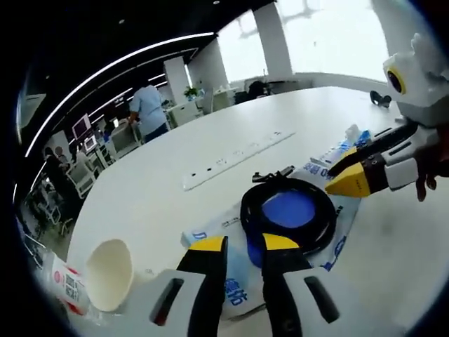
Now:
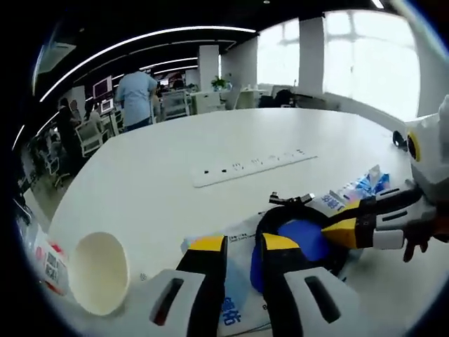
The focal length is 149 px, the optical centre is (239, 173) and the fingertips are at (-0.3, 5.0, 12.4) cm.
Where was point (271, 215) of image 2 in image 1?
[254, 193]
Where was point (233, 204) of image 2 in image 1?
[222, 194]
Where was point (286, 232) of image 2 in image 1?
[272, 206]
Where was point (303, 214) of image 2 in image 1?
[287, 185]
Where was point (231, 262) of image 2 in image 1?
[231, 249]
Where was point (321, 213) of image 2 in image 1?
[304, 181]
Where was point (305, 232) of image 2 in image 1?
[290, 204]
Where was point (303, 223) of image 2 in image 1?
[287, 195]
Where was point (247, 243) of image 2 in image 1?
[239, 225]
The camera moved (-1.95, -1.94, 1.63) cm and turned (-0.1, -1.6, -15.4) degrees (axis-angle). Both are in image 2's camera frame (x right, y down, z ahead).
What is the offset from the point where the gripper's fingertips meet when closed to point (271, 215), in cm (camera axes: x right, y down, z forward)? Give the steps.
Match in image 1: (254, 193)
Lens distortion: small
Without the rotation = (254, 193) rotated by (0.1, 1.6, 15.4) degrees = (252, 197)
Shift in x = 252 - 271 = -19 px
Pixels from centre = 252 - 239 = 13 px
Depth = (focal length * move right - pixels from centre * move ahead) / shift = (149 * (-1.95) - 13 * 1.63) / (-19) = (-290.55 - 21.19) / (-19) = -311.74 / (-19) = 16.4 cm
Right of the camera ~ 3.6 cm
Down from the camera ~ 4.9 cm
From the fingertips = (right, down, depth) - fingertips = (3.6, 4.9, 16.4) - (-0.3, 5.0, 12.4) = (3.9, -0.1, 4.0) cm
Between the fingers? no
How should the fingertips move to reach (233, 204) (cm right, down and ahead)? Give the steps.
Match in image 1: (222, 194)
Lens distortion: small
Without the rotation = (222, 194) rotated by (0.1, 1.6, 15.4) degrees = (221, 189)
Shift in y = 189 - 204 = -15 px
Pixels from centre = 189 - 173 = 16 px
Depth = (focal length * move down - pixels from centre * move ahead) / shift = (149 * (-1.94) - 16 * 1.63) / (-15) = (-289.06 - 26.08) / (-15) = -315.14 / (-15) = 21.0 cm
Right of the camera = (x - centre x) * depth / focal length = (233 - 239) * 21.0 / 149 = -0.8 cm
Down from the camera = (y - centre y) * depth / focal length = (204 - 173) * 21.0 / 149 = 4.4 cm
From the fingertips = (right, down, depth) - fingertips = (-0.8, 4.4, 21.0) - (-0.3, 5.0, 12.4) = (-0.5, -0.6, 8.6) cm
Between the fingers? no
